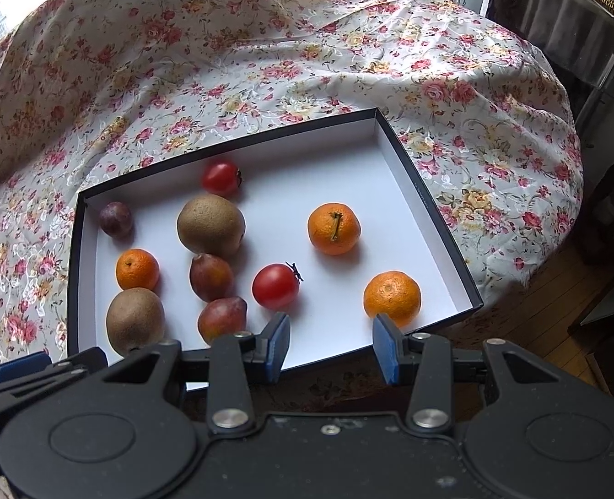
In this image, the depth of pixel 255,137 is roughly 0.304 m.
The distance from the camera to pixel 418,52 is 0.369 m.
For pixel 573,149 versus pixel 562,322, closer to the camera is pixel 573,149.
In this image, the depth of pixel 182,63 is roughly 0.417 m.
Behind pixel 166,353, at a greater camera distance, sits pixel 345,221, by 0.178 m.
